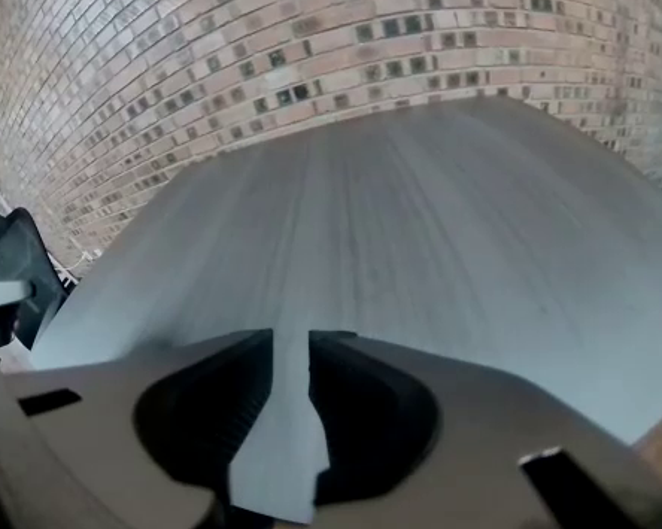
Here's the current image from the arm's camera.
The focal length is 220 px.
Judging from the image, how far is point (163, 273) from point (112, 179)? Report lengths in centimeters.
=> 97.5 centimeters
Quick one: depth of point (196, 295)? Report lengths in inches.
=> 10.5 inches
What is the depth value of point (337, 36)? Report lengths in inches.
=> 16.4 inches
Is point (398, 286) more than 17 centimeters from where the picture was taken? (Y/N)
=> Y
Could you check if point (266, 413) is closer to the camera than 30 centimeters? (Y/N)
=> Y
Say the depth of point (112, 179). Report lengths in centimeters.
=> 72.5 centimeters
